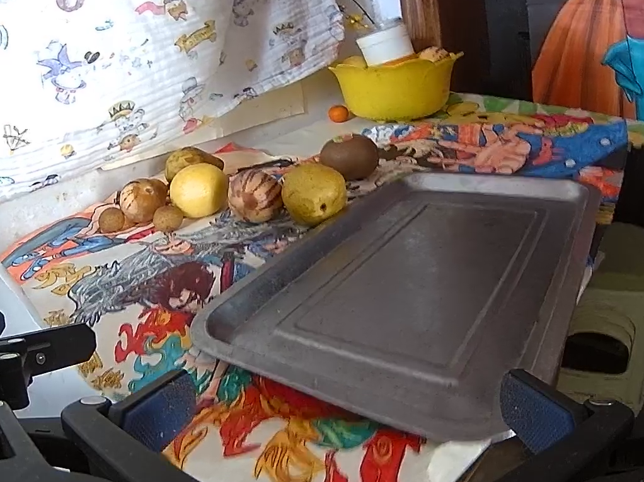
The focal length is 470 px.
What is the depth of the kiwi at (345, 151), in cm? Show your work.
Real span: about 5.8 cm
Endpoints: (330, 141), (374, 171)
Span in the image = sqrt((374 - 330)^2 + (171 - 141)^2) = 53 px
Distance = focal length * real span / span in the image = 470 * 5.8 / 53 = 51.4 cm
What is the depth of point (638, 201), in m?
0.898
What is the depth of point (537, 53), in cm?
89.0
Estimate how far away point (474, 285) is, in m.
0.296
